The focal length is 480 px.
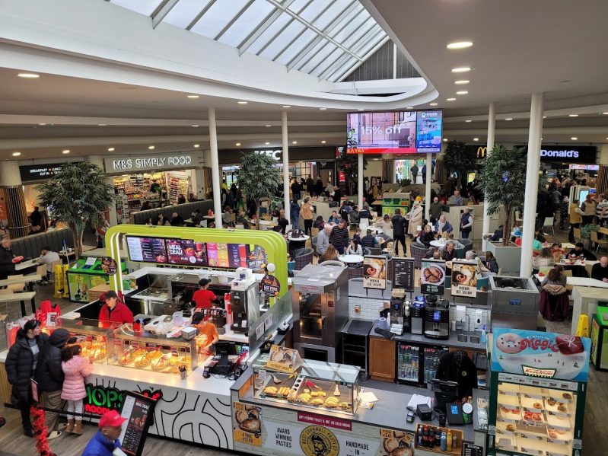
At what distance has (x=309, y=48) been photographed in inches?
515

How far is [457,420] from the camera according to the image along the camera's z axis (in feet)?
16.4

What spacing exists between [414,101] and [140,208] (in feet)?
43.3

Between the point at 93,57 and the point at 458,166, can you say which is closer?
the point at 93,57

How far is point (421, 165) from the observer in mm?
29482

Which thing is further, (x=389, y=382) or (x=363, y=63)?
(x=363, y=63)

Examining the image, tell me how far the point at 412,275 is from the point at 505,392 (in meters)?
3.03

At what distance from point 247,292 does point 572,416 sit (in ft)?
14.2

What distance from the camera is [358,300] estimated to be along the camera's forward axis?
309 inches

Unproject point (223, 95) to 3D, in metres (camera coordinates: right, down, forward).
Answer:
(-1.66, -2.73, 9.93)

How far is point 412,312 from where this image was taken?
23.4 feet

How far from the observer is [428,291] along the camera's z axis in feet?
24.4

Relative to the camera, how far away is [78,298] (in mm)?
11417

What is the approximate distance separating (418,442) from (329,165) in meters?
24.7

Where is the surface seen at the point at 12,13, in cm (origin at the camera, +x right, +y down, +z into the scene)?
(-315, -232, 521)

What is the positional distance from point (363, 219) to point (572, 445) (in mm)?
12337

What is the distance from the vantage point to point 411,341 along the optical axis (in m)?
7.03

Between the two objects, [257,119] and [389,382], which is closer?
[389,382]

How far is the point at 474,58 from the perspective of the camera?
6465mm

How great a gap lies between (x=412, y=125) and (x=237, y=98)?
8.27 metres

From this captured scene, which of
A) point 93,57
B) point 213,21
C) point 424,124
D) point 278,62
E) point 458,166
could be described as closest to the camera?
point 93,57

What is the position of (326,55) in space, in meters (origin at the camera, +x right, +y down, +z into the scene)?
(0.68, -5.29, 14.74)

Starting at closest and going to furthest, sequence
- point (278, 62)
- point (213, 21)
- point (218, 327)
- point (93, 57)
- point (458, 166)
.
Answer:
point (93, 57) < point (218, 327) < point (213, 21) < point (278, 62) < point (458, 166)
